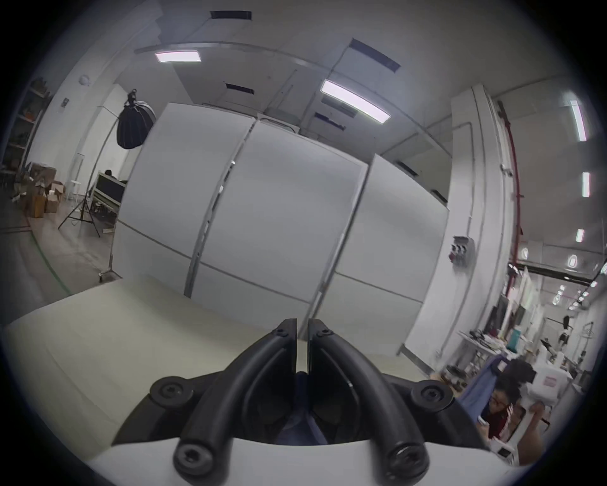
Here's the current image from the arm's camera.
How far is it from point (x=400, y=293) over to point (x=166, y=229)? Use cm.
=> 216.6 cm
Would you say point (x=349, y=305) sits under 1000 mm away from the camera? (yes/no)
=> No
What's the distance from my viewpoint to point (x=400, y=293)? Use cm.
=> 156.4 cm
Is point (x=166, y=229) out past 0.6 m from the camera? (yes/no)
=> Yes
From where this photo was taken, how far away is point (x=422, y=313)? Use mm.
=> 2142 mm
